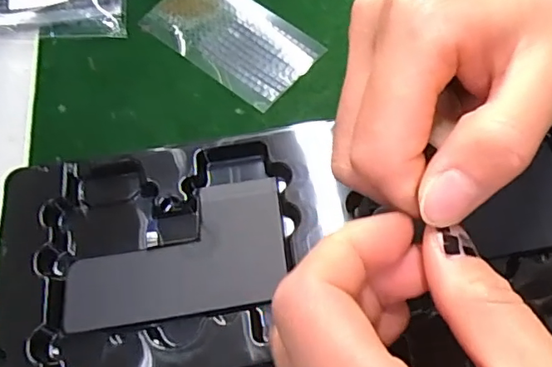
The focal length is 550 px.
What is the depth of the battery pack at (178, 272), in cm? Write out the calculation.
Edge pixels: (66, 277), (283, 239)
Real size: about 9.9 cm
Apparent size = sqrt((283 - 66)^2 + (277 - 239)^2) = 220 px
Distance from the camera = focal length * real size / apparent size = 550 * 9.9 / 220 = 24.8 cm
